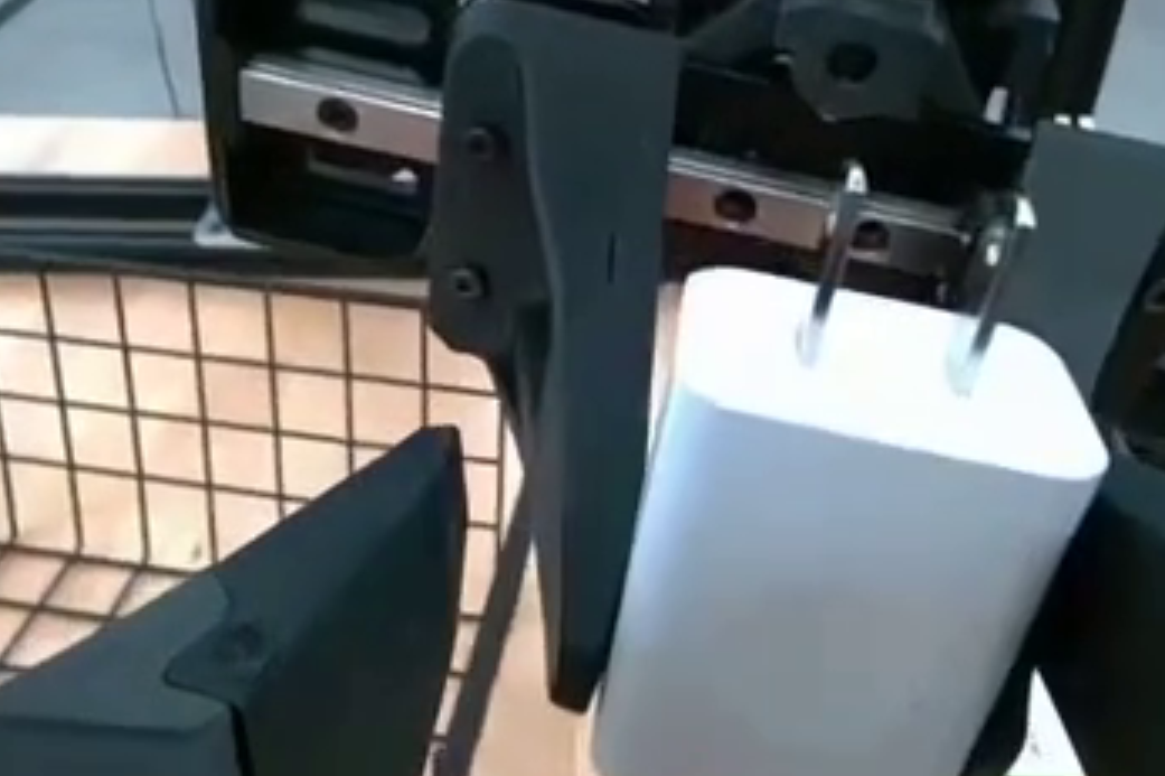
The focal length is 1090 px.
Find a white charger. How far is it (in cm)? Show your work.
Position in the image: (851, 535)
Endpoints: (650, 460), (1063, 550)
Size in the image = √((1063 − 650)² + (550 − 460)²) = 423 px
Physical size ≈ 3.3 cm
Depth = focal length × physical size ÷ size in the image = 1090 × 3.3 ÷ 423 = 8.5 cm
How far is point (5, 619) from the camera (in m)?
0.408
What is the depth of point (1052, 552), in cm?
8.5
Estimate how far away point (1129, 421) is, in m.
0.181
